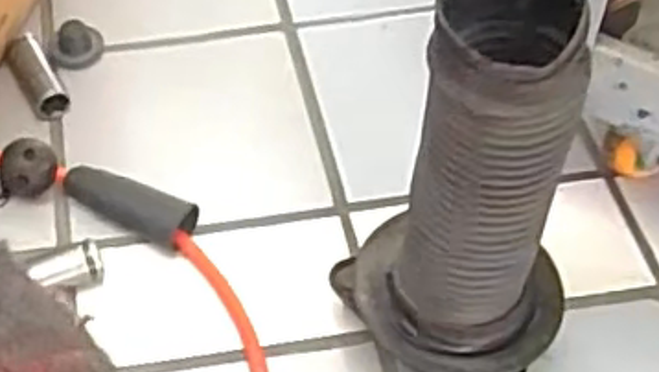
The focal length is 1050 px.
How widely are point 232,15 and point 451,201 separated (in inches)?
15.36

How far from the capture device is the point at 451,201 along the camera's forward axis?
2.000 feet

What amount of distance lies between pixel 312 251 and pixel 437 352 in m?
0.161

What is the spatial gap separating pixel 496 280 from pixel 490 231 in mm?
44

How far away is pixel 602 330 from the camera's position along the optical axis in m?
0.757

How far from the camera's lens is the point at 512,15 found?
0.571 meters

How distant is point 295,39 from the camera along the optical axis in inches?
36.92

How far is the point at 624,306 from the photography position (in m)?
0.775

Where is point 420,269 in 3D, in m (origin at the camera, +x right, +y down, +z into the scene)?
(0.056, 0.052, 0.659)

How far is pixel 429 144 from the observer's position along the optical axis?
0.580m

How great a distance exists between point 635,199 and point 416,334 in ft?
0.913

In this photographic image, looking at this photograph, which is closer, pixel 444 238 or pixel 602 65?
pixel 444 238

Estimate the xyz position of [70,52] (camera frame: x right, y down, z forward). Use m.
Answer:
(-0.222, -0.114, 0.886)

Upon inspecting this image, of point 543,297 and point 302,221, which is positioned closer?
point 543,297

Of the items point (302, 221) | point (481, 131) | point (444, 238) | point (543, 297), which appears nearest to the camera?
point (481, 131)

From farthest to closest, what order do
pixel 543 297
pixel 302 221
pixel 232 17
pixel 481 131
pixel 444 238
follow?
pixel 232 17 > pixel 302 221 > pixel 543 297 > pixel 444 238 > pixel 481 131

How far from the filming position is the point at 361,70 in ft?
3.239

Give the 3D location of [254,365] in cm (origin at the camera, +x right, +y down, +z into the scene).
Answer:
(-5.1, 12.3, 72.0)

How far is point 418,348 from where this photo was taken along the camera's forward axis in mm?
680

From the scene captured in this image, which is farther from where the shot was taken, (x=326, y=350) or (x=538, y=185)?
(x=326, y=350)

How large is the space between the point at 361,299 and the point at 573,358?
15.4cm

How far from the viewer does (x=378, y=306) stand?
2.273 feet

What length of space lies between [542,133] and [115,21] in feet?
1.580
